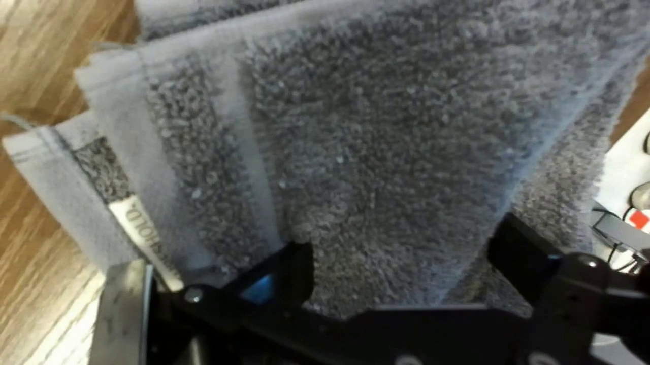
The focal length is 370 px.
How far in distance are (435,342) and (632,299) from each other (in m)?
0.070

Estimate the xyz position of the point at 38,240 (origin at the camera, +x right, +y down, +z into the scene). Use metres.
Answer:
(-0.094, 0.019, 0.122)

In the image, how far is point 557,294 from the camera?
3.66 inches

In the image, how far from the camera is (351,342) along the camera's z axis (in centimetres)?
7.5

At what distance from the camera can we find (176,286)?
10.1 centimetres

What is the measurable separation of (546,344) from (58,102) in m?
0.135

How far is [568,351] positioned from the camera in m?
0.072

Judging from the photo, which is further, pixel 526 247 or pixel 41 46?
pixel 526 247

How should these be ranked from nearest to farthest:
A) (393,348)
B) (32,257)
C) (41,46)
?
1. (393,348)
2. (41,46)
3. (32,257)

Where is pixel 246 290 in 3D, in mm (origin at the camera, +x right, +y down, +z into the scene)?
(-23, 31, 108)

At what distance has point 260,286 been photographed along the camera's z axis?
4.06 inches

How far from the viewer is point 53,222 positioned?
0.121 meters

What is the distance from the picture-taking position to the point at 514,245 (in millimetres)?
139

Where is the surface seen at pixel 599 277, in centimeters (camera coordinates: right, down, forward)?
(8.0, 2.7, 10.8)

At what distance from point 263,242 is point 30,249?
0.075 m

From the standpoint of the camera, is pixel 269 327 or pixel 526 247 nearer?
pixel 269 327

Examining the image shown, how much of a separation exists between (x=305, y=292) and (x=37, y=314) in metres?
0.107

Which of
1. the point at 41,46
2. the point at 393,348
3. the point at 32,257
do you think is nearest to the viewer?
the point at 393,348

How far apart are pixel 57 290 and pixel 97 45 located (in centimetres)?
8.6

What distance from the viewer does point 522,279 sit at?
13.5 cm

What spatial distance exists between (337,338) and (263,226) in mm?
62

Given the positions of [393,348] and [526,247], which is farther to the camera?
[526,247]

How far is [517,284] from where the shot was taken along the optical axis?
13.7 centimetres
